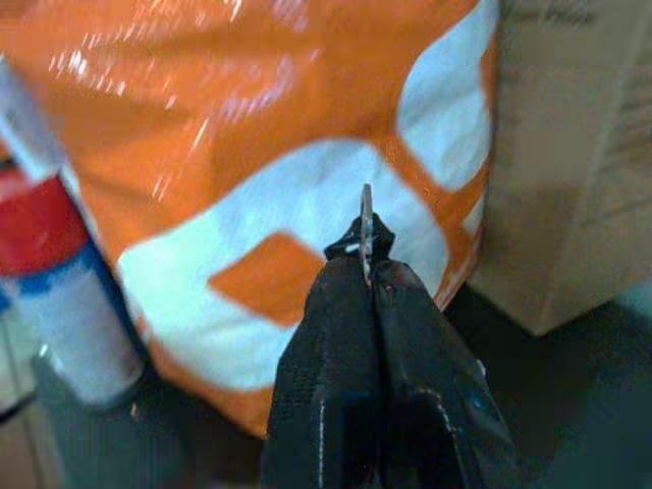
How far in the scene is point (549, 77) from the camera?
0.28m

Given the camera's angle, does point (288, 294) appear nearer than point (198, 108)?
No

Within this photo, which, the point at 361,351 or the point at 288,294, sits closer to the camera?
the point at 361,351

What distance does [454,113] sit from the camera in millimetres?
287

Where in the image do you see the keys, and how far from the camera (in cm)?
(365,225), 9.6 cm

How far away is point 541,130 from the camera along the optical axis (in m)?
0.30

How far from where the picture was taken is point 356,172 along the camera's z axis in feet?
0.81

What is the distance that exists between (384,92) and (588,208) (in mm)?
187

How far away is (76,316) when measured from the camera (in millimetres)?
317

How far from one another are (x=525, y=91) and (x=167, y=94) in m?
0.25

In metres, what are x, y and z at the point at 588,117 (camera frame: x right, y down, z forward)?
(0.173, -0.086, 0.275)

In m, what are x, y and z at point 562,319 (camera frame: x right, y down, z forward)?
(0.220, 0.069, 0.388)

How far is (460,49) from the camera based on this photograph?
0.26 metres

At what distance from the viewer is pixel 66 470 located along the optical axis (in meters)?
0.34

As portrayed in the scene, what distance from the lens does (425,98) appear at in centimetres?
25.9

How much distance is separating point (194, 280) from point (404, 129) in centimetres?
15.4

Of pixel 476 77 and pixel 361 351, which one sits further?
pixel 476 77

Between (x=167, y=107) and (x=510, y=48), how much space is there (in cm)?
24.7
